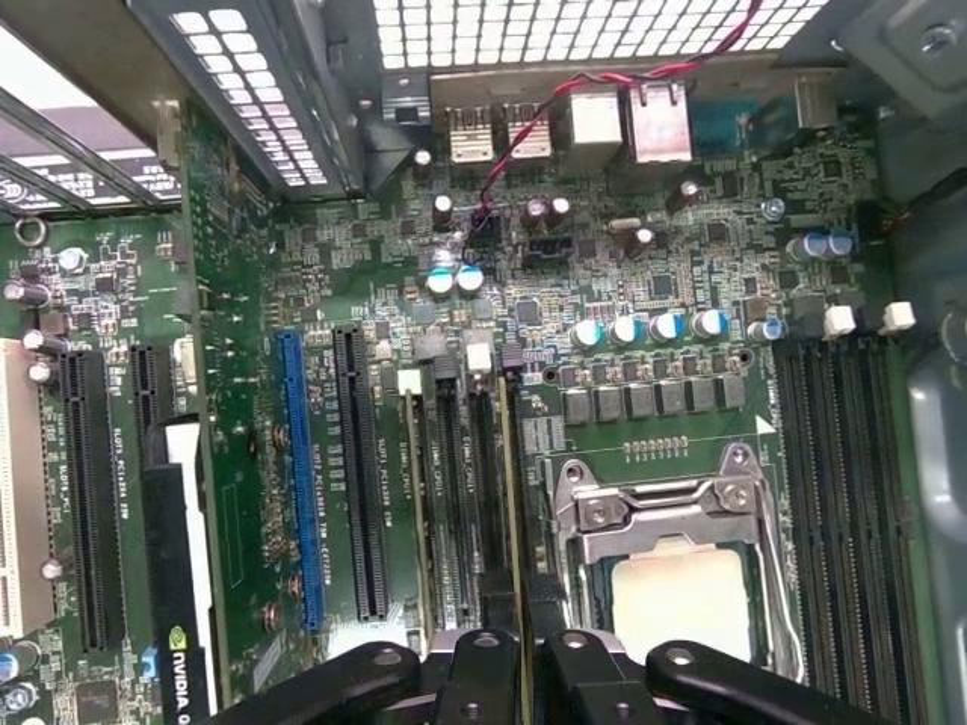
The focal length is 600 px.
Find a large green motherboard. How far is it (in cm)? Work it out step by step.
Position in the image: (334, 376)
Edge pixels: (43, 419), (904, 416)
Size in the image = √((904 − 43)² + (419 − 416)²) = 861 px
Real size ≈ 28.0 cm
Distance from the camera = focal length × real size ÷ size in the image = 600 × 28.0 ÷ 861 = 19.5 cm
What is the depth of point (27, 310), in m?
0.18
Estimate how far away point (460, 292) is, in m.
0.19
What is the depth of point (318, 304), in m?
0.19
